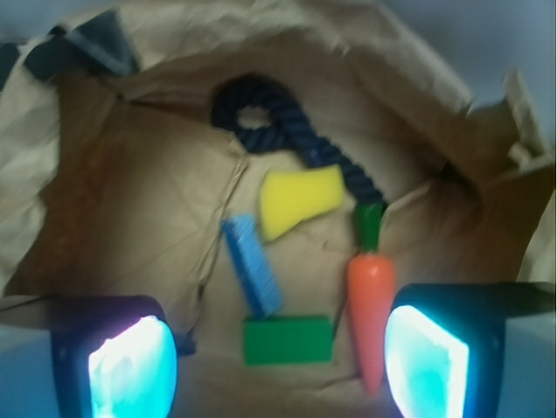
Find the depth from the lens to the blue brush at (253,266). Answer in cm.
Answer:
17.9 cm
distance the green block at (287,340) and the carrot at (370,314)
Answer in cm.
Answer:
5.7 cm
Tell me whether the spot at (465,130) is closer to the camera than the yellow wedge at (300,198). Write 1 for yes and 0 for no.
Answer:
1
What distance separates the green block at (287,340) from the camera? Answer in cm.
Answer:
19.2 cm
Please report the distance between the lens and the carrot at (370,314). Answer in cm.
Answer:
17.8 cm
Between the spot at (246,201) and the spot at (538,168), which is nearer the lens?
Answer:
the spot at (538,168)
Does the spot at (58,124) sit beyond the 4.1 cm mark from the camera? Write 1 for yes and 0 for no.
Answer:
1
